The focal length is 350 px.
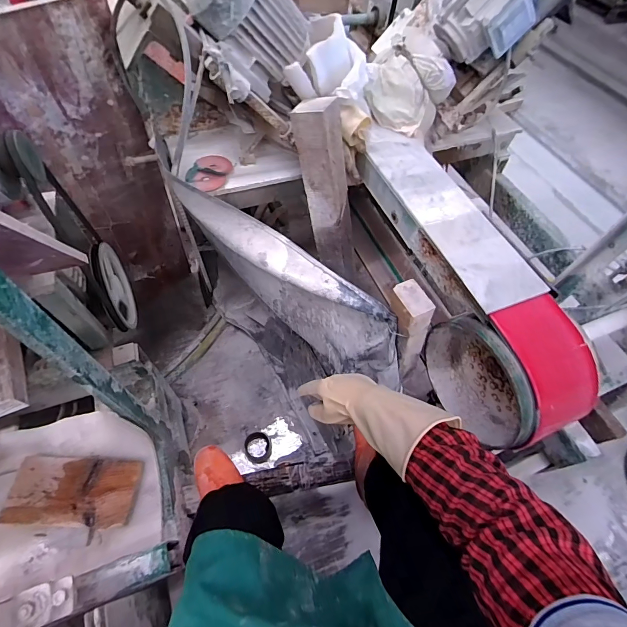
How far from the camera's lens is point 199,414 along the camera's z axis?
119.2 cm

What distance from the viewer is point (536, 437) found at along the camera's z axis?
1.972 ft

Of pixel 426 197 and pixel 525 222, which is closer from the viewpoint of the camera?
pixel 426 197

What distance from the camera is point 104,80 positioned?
0.795 meters

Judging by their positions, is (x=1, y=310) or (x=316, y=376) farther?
(x=316, y=376)

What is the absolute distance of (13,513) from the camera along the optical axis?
0.659m

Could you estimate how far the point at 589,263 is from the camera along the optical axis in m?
0.932

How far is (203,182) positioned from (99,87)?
0.992 ft

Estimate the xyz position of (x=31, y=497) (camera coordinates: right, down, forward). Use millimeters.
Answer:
(-536, 349, 672)

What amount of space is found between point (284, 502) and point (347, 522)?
0.635 feet

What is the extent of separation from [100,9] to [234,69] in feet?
1.015

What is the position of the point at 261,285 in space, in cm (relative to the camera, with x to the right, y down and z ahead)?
(-14.1, -7.7, 96.4)

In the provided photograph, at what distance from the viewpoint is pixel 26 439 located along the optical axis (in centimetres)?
74.2

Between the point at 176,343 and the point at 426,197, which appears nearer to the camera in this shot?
the point at 426,197

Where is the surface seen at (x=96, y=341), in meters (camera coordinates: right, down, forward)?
(-0.469, 0.060, 0.763)

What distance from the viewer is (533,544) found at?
28.2 centimetres

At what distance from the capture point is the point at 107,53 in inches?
30.03

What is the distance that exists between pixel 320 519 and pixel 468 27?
1315mm

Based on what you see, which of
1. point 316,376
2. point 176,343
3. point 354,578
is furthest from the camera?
point 176,343

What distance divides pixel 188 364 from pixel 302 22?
103.9 cm

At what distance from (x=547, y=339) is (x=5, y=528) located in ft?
3.427

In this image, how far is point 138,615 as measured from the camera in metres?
0.578

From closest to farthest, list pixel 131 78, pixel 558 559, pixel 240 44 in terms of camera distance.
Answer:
pixel 558 559
pixel 240 44
pixel 131 78
